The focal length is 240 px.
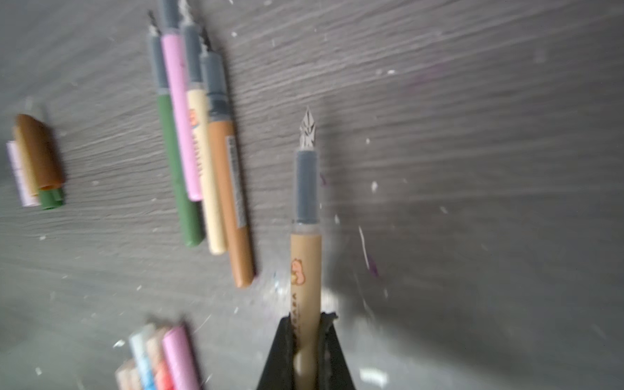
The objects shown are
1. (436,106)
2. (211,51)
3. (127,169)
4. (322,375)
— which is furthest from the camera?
(127,169)

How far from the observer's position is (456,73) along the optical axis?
8.3 centimetres

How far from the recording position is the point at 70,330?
0.23 m

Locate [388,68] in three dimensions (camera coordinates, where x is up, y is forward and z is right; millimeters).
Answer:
(45, 91, 29)

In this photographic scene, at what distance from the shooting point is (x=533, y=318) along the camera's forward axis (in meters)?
0.08

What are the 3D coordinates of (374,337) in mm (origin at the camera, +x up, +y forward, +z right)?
(-60, 106, 28)

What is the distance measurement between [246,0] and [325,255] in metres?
0.12

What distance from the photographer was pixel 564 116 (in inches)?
2.91

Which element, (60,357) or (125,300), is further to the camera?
(60,357)

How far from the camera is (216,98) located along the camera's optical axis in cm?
11.4

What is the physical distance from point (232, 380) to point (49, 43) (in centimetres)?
27.0

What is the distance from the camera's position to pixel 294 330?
0.272 ft

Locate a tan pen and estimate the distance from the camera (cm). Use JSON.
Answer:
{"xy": [305, 269], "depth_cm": 8.3}

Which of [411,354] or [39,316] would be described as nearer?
[411,354]

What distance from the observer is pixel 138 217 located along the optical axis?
161mm

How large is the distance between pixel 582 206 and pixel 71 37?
296 millimetres

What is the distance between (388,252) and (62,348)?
0.35 meters

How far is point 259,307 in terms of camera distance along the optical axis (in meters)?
0.13
